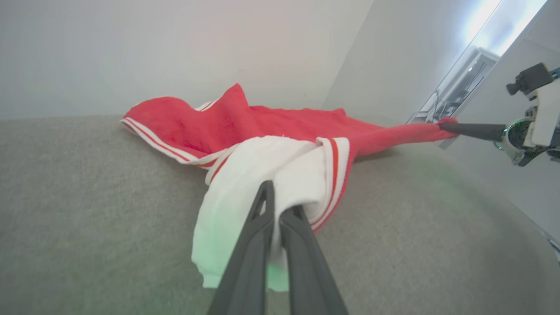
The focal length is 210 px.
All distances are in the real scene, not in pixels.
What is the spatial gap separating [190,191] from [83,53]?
33.5cm

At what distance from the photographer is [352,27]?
55.7 centimetres

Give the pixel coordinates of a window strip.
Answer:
(472, 61)

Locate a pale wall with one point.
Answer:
[175, 48]

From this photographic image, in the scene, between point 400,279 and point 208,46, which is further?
point 208,46

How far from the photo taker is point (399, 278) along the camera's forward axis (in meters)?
0.186

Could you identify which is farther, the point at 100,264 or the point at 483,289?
the point at 483,289

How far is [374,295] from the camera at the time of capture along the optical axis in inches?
6.53

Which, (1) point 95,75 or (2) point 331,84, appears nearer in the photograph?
(1) point 95,75

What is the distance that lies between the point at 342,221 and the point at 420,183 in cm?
19.8

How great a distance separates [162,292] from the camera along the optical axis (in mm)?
123

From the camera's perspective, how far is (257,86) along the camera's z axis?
1.738 ft

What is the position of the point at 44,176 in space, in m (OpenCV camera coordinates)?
(-0.179, 0.008, 0.155)

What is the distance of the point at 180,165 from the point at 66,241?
9.7 cm

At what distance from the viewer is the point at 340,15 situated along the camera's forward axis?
1.697 feet

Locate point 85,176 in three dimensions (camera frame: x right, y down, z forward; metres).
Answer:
(-0.154, 0.008, 0.165)

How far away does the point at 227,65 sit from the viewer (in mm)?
456

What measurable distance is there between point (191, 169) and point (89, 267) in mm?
104

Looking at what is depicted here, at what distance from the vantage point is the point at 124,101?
39.7cm
